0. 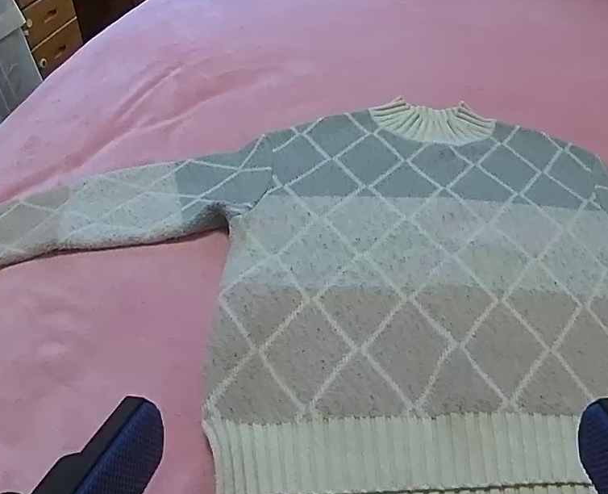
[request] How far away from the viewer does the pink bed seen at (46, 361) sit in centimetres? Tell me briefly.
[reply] About 41.0 cm.
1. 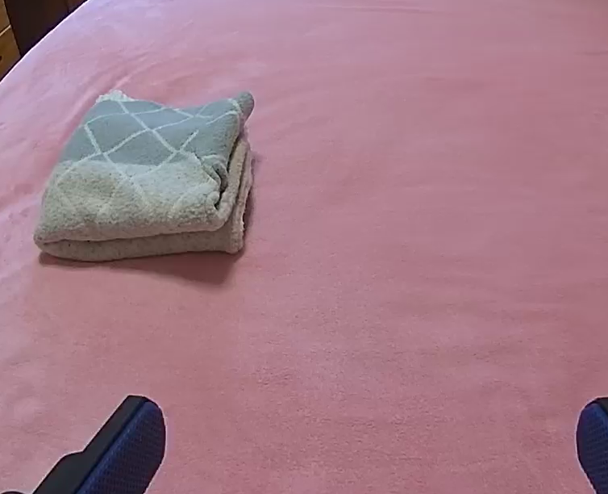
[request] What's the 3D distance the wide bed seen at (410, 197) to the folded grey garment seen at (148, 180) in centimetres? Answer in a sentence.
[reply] My estimate is 27.6 cm.
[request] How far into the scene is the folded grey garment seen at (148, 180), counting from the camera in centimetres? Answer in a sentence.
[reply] It's 47.2 cm away.
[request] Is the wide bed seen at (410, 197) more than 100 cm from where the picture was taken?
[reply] no
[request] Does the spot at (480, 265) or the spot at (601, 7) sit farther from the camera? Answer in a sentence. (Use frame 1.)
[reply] The spot at (601, 7) is further.
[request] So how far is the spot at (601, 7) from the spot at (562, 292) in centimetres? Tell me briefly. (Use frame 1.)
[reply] Roughly 100.9 cm in a straight line.
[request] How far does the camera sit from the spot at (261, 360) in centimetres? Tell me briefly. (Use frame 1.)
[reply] Estimated at 40.1 cm.
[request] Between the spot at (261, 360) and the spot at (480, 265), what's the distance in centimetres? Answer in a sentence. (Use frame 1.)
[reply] That's roughly 22.7 cm.
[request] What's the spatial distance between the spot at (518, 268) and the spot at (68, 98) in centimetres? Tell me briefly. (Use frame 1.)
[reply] Estimated: 69.3 cm.
